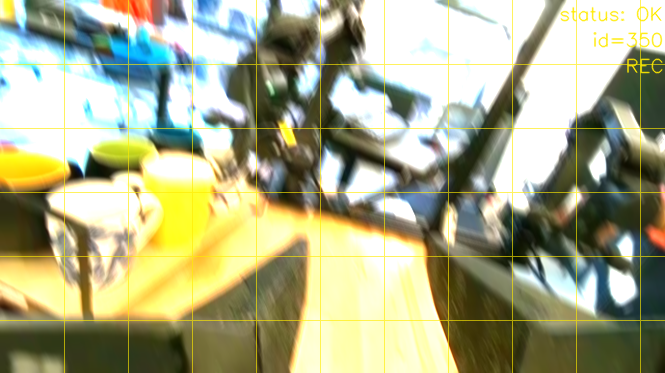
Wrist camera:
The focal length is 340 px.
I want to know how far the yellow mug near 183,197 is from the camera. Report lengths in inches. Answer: 17.9
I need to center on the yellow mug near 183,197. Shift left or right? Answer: left
